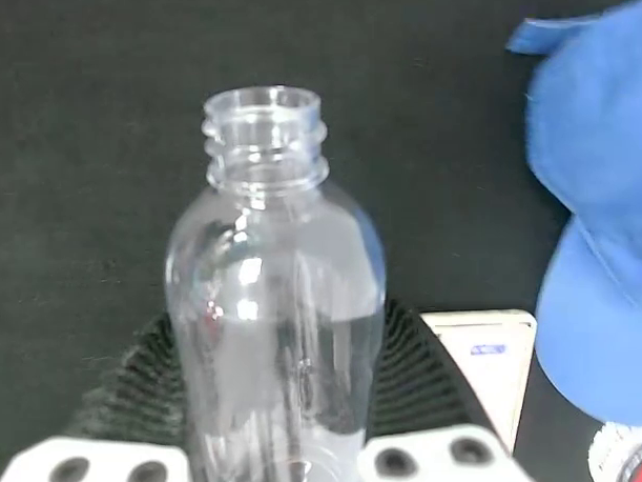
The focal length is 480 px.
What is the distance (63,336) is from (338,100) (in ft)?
0.54

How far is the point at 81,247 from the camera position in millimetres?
207

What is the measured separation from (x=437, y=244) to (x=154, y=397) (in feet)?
0.60

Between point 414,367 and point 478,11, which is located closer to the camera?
point 414,367

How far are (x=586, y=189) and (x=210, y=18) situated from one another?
0.598 feet

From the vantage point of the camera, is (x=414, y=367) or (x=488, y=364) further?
(x=488, y=364)

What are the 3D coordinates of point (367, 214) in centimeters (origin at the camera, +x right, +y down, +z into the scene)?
(2.3, -1.3, 23.6)

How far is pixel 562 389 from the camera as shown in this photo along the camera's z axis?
0.29m

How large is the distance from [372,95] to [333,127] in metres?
0.02

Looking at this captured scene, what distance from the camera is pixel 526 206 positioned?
0.846 ft

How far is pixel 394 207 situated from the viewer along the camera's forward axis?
23.9cm

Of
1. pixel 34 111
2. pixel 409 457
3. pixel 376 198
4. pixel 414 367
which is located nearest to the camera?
pixel 409 457

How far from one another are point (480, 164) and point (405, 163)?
0.136ft

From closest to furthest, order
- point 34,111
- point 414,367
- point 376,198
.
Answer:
point 414,367
point 34,111
point 376,198

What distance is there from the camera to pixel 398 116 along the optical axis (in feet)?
0.75

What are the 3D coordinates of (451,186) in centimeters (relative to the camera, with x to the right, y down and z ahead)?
(6.6, -2.8, 24.4)

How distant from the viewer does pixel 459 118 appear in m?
0.24

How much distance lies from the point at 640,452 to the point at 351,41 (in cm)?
28.8

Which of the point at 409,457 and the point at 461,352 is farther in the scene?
the point at 461,352

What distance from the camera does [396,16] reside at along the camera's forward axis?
0.723ft

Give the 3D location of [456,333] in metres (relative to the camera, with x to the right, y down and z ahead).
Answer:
(0.073, 0.050, 0.261)

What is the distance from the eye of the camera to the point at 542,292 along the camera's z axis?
26.8cm

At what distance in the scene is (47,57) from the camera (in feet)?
0.62
